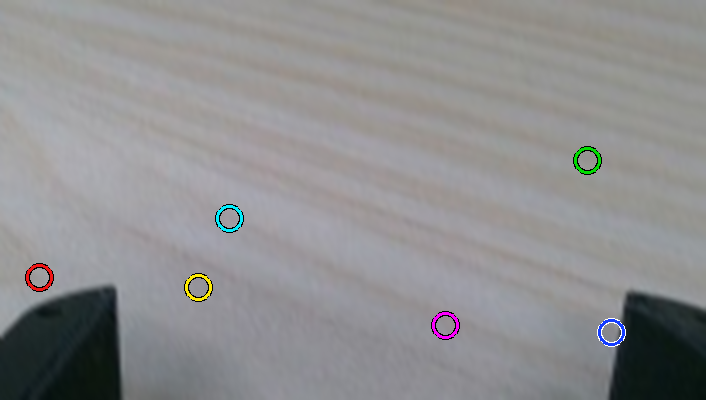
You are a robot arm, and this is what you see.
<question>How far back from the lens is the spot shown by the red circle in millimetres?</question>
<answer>approx. 114 millimetres</answer>
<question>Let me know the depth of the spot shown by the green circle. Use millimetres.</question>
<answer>approx. 136 millimetres</answer>
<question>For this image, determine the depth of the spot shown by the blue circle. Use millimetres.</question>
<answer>approx. 116 millimetres</answer>
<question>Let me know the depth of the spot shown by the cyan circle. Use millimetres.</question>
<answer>approx. 124 millimetres</answer>
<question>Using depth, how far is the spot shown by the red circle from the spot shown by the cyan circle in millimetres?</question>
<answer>approx. 32 millimetres</answer>
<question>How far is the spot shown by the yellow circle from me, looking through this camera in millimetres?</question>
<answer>approx. 115 millimetres</answer>
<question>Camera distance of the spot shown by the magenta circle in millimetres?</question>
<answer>approx. 115 millimetres</answer>
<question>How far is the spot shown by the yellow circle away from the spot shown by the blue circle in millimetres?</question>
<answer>approx. 64 millimetres</answer>
